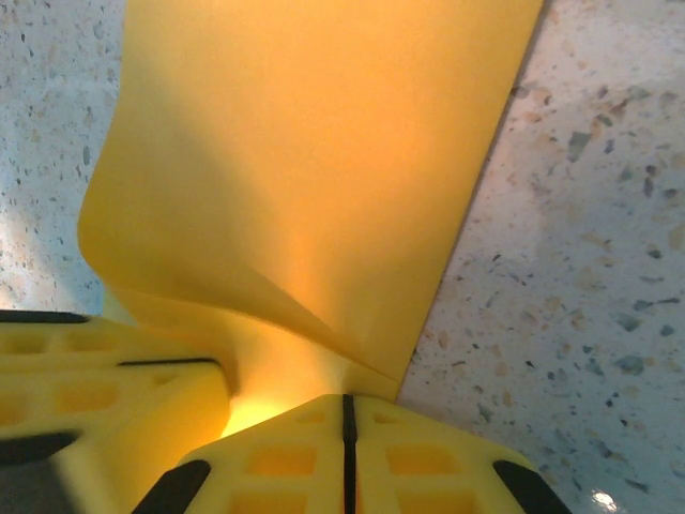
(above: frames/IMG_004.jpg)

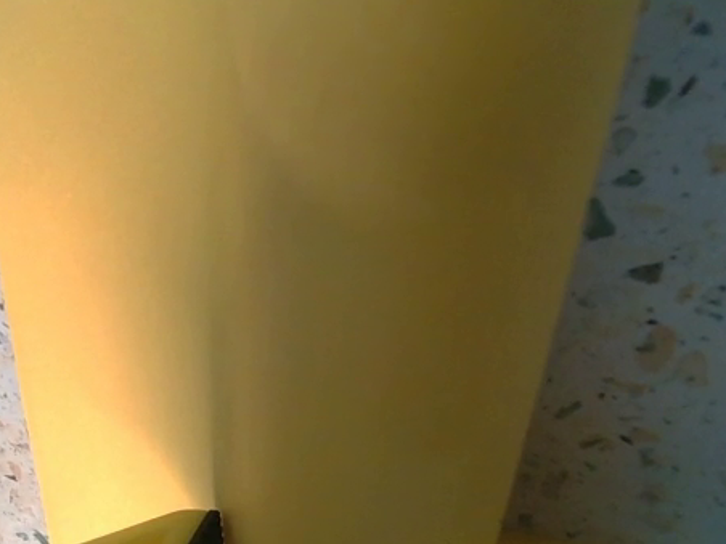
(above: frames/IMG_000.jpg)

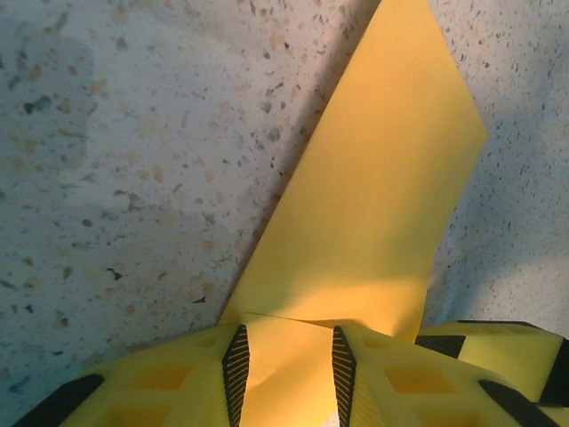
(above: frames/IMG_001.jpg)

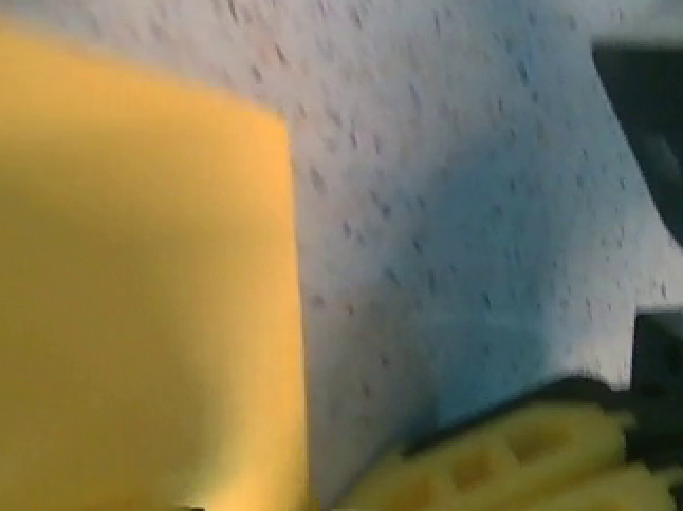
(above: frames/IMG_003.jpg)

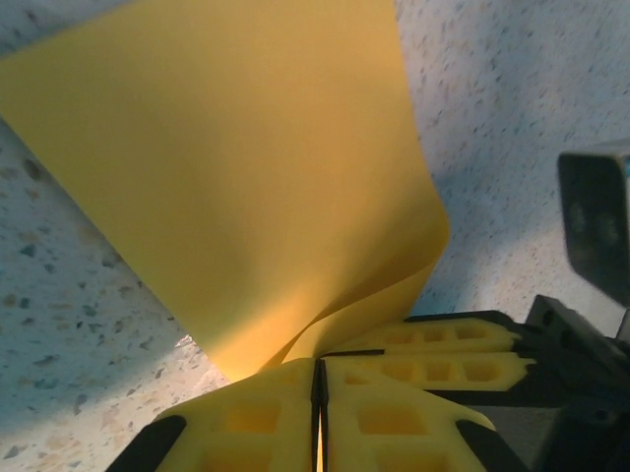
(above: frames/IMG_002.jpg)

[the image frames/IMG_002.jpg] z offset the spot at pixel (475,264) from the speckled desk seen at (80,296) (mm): 109
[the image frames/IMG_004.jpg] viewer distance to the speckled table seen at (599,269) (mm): 66
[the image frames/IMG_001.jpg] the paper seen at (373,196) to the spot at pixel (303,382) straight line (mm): 65
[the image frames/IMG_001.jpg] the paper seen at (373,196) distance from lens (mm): 114
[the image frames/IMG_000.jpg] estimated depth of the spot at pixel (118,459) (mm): 101
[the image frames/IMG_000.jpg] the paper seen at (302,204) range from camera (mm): 67
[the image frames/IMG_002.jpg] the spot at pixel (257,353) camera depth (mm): 113
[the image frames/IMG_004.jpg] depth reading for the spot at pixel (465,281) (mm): 76
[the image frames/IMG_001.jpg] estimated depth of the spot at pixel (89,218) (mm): 65
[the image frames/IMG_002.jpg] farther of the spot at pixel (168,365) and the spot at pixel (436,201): spot at pixel (436,201)
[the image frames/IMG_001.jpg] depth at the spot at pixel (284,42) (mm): 81
